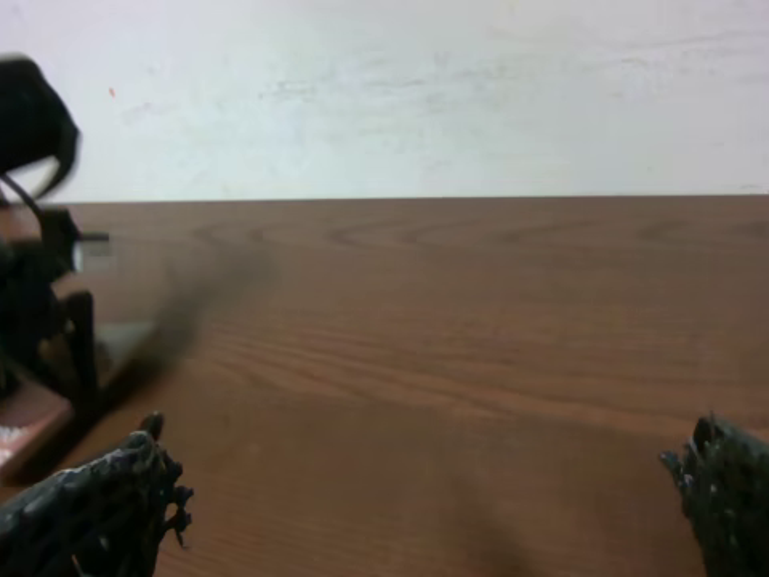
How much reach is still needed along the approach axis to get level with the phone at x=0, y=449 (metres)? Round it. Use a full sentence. The phone at x=0, y=449 lies ahead of the gripper tips, along the gripper axis, by 0.18 metres.
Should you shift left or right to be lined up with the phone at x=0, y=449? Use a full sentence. With respect to the fingers, the phone at x=0, y=449 is located on the left.
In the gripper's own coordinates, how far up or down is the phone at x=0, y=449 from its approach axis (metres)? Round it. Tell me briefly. Move the gripper 0.16 metres down.
